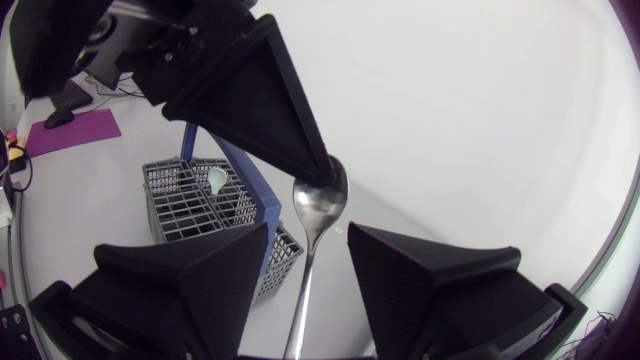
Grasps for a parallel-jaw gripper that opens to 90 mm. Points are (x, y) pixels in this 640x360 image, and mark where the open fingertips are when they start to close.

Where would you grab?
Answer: [[202, 185], [228, 190]]

